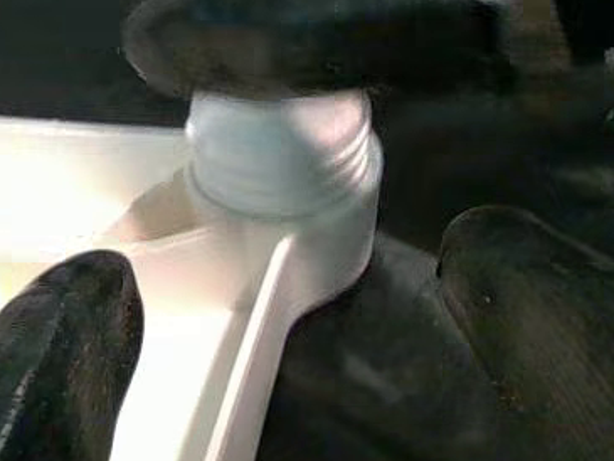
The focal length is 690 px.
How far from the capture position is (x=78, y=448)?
71mm

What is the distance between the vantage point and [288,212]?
0.187 meters

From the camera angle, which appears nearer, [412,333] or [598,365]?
[598,365]

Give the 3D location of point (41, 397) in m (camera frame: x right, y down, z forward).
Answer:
(-0.025, 0.016, 0.064)

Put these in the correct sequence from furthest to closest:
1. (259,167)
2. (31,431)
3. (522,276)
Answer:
(259,167), (522,276), (31,431)

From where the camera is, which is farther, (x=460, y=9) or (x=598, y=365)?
(x=460, y=9)

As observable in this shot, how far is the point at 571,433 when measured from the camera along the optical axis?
0.247 ft

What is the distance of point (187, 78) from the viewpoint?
13.2 cm

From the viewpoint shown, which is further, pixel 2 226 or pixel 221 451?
pixel 2 226

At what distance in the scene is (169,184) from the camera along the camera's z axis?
0.199 meters

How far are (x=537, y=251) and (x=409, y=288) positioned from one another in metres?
0.131

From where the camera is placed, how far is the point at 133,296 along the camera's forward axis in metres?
0.095

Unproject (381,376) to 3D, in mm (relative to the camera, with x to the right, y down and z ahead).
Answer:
(20, 40, 195)

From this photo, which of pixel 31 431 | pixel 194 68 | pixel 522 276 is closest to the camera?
pixel 31 431

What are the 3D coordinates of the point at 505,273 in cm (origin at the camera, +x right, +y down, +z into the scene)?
(2.4, 0.5, 8.7)

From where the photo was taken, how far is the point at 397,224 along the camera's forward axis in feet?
0.760

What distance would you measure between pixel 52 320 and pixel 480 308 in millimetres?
54

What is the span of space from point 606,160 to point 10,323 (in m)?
0.220

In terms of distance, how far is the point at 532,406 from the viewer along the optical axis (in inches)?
3.26

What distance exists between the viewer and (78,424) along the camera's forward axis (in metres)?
0.071

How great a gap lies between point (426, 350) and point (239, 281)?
56 mm

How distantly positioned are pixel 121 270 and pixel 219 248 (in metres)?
0.099

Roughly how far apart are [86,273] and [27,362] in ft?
0.068
